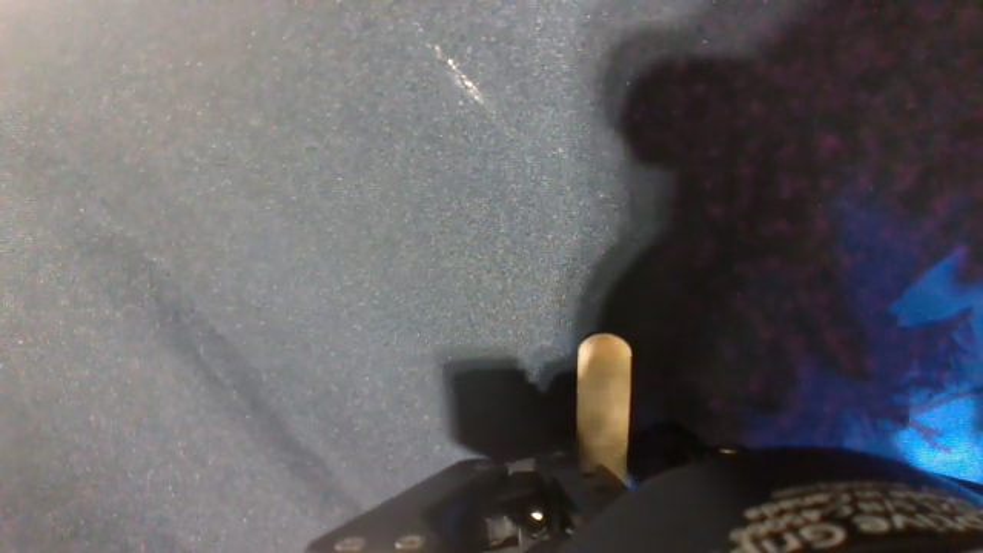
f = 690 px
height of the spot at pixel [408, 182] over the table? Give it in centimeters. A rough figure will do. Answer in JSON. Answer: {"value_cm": 0}
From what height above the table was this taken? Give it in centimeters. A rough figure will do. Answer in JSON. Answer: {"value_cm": 19}
